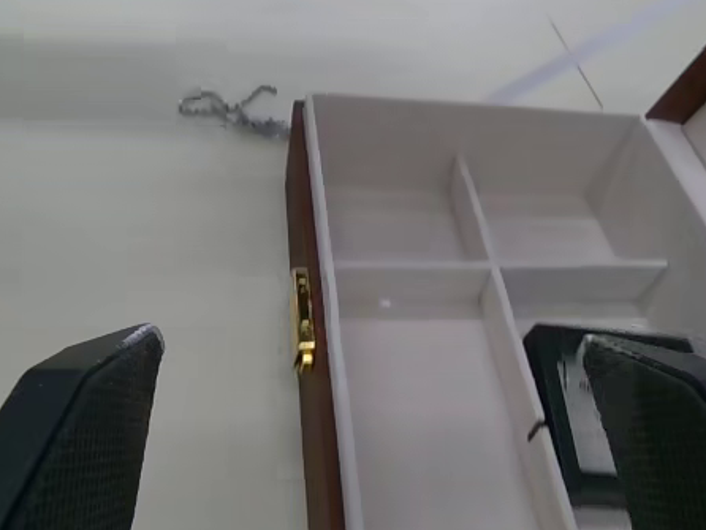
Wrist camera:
lens-to-spot at pixel (664,402) distance: 3.2 inches
est. distance the spot at pixel (565,128) to the spot at pixel (656,144): 1.6 inches
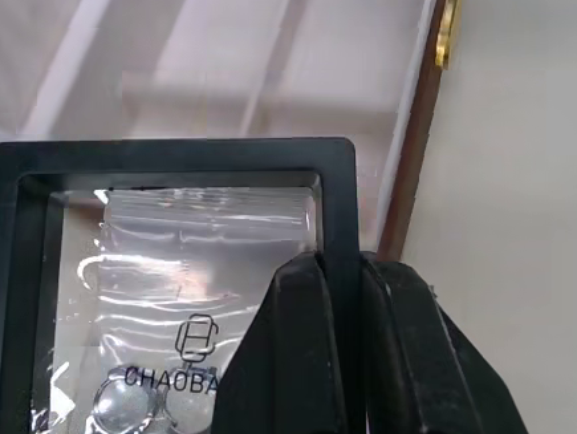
lens-to-spot at pixel (187,378) distance: 4.0 inches
est. distance the spot at pixel (187,378) to the spot at pixel (287,380): 1.8 inches
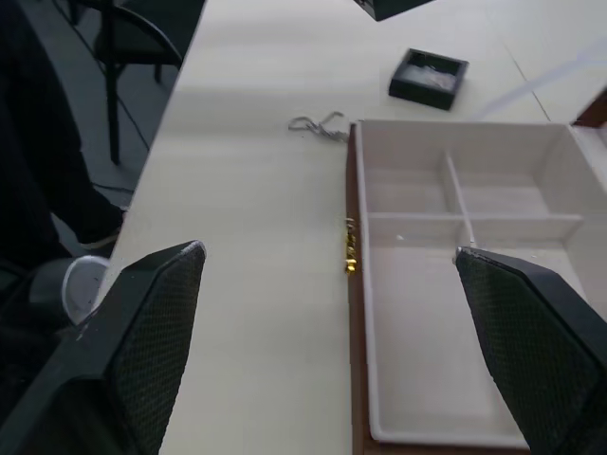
lens-to-spot at pixel (506,190) distance: 12.3 inches
est. distance the spot at pixel (17,80) to the spot at pixel (506,190): 36.9 inches
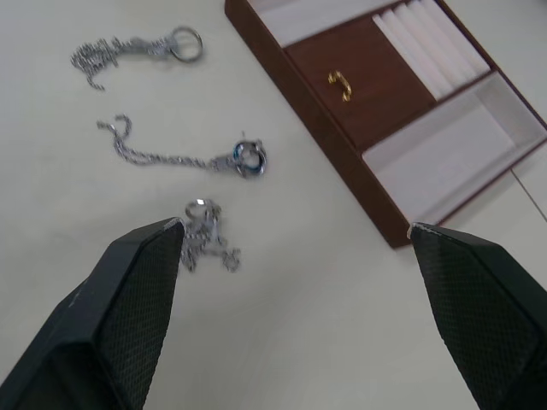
lens-to-spot at pixel (392,253) distance: 8.6 inches
est. distance the spot at pixel (417,61) to the spot at pixel (531,186): 5.5 inches
